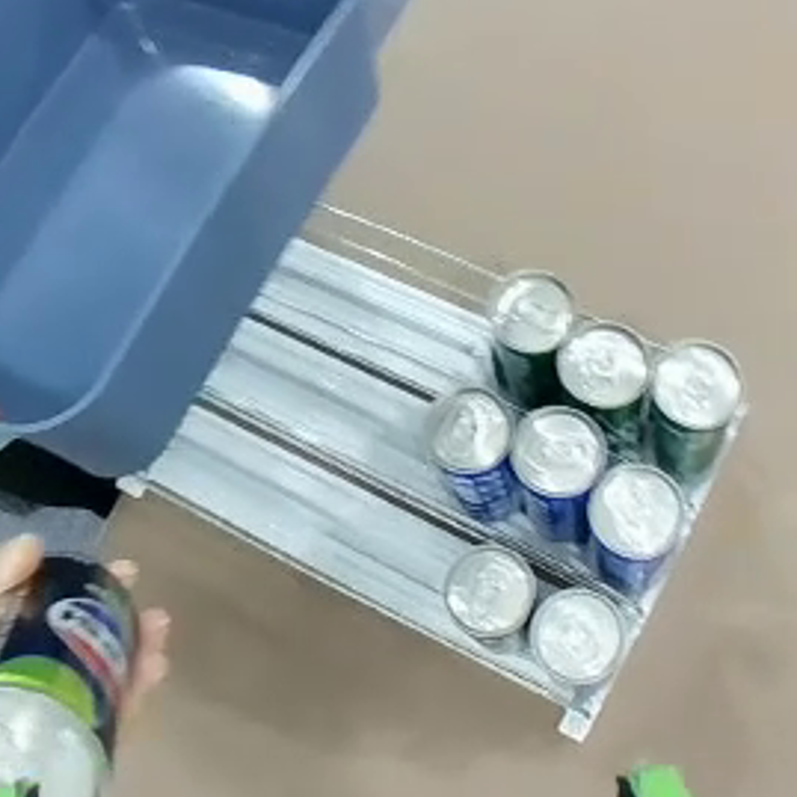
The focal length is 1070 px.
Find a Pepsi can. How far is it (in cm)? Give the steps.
Position in the image: (555, 442)
Endpoints: (514, 463), (594, 483)
Size in pixels = √((594 − 514)² + (483 − 463)²) = 82 px
Actual size ≈ 4.5 cm
Depth = focal length × actual size / size in pixels = 1070 × 4.5 / 82 = 58.7 cm
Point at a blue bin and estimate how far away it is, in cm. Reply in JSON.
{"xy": [81, 191], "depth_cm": 58.1}
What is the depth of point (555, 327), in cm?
59.6
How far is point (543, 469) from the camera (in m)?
0.574
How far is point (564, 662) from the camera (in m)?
0.562
